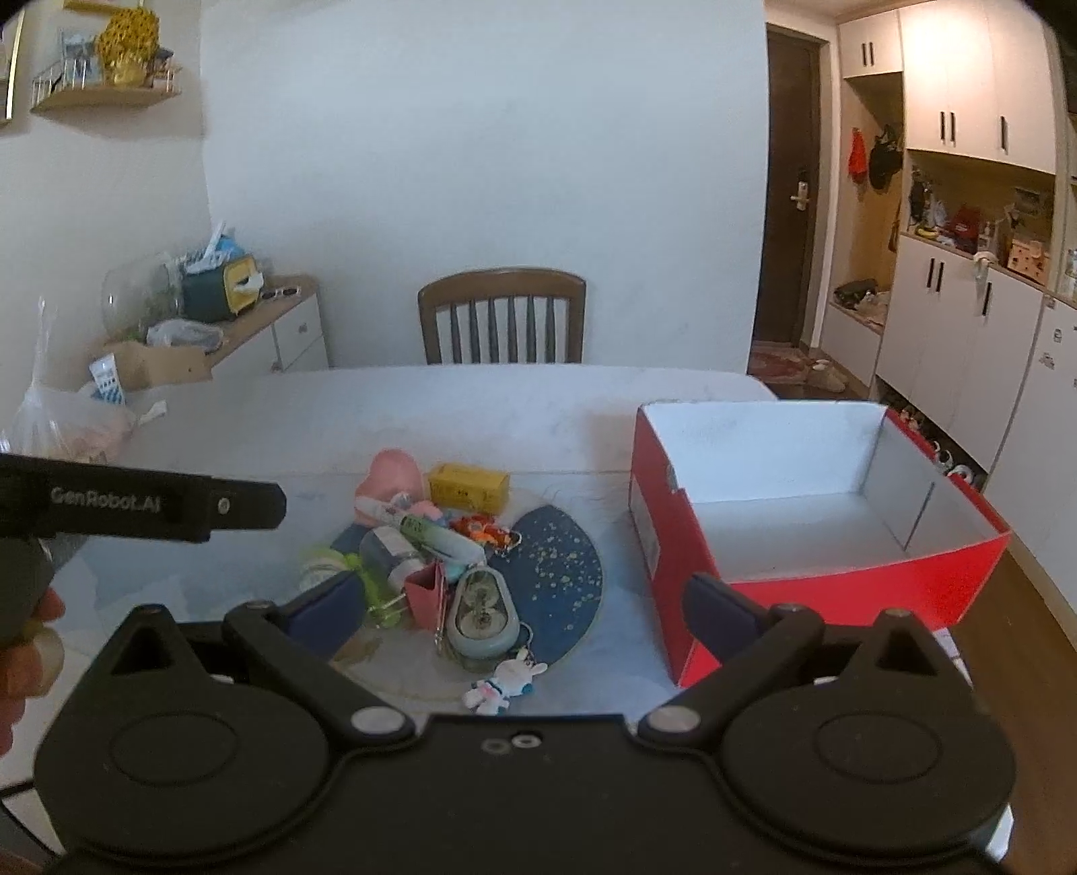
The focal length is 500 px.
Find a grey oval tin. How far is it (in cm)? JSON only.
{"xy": [482, 609], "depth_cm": 36.0}
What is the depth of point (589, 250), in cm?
129.7
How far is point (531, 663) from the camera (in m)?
0.322
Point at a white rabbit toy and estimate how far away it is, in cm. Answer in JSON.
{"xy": [505, 684], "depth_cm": 30.2}
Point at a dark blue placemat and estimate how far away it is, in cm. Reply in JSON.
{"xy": [564, 572], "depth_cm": 41.2}
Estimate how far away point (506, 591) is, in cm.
37.3
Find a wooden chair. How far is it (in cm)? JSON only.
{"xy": [501, 317], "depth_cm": 139.8}
